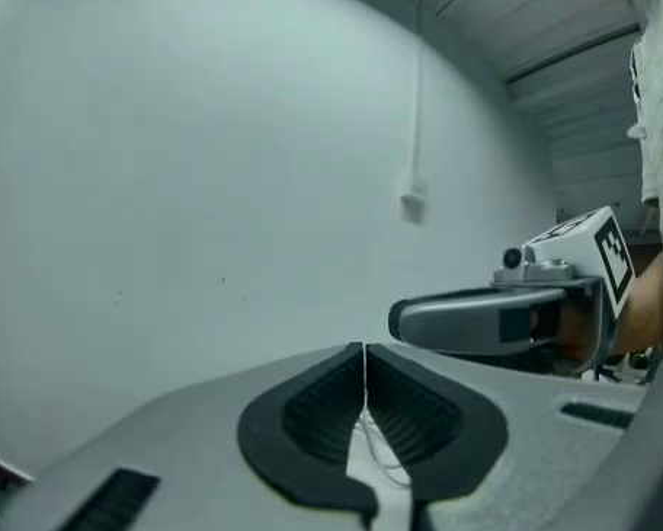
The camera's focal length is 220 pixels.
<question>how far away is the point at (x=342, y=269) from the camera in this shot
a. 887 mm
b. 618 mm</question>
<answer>b.</answer>
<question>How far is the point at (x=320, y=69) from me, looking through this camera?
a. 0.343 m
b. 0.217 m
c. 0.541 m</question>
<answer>c.</answer>
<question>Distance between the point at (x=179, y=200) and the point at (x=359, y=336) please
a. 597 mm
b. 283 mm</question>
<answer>a.</answer>
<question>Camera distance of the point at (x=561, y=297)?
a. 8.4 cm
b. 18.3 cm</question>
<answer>a.</answer>
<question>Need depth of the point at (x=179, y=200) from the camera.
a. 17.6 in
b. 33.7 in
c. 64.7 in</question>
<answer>a.</answer>
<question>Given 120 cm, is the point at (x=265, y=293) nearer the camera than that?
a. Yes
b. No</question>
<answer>a.</answer>
